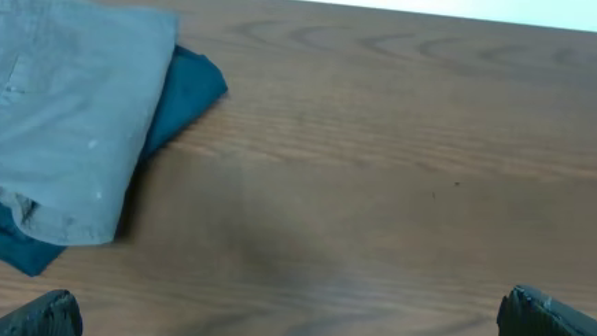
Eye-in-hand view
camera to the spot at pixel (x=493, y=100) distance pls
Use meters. ~0.65 m
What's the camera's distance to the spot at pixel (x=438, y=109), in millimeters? ~625 mm
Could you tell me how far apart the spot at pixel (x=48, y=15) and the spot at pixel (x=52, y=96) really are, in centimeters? ~12 cm
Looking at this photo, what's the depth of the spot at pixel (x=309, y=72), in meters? ~0.64 m
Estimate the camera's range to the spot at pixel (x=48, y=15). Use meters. ~0.47 m
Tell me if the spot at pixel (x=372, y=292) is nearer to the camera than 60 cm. yes
